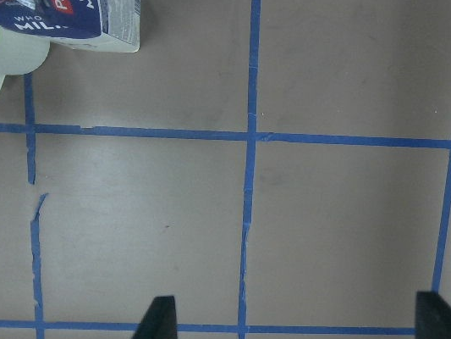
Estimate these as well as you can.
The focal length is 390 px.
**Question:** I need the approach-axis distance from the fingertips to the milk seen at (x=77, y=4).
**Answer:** 0.149 metres

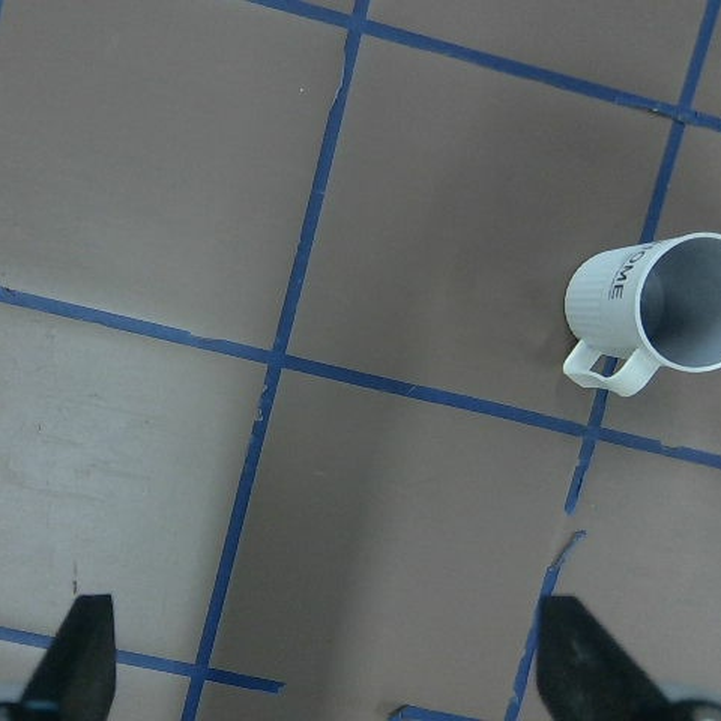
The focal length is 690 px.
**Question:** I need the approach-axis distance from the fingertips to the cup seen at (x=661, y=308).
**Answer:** 0.349 metres

